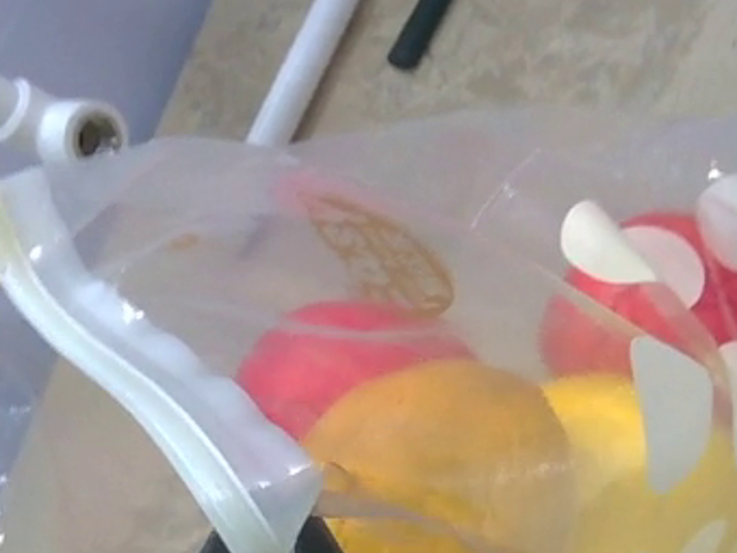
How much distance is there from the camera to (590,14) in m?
0.50

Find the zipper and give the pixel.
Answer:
(150, 376)

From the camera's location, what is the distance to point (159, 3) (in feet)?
2.36

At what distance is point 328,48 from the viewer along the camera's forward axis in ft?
1.95

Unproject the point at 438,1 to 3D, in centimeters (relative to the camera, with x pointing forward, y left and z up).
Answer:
(56.0, -3.9, 15.6)

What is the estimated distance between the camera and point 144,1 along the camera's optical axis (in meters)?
0.71

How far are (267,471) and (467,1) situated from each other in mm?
484

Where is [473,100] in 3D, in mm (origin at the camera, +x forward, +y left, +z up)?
(524, -55, 93)

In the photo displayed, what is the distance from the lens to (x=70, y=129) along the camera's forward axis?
45.3 centimetres

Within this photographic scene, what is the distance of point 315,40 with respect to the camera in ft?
1.94

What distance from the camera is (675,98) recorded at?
449 millimetres

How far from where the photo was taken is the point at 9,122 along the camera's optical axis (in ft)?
1.51
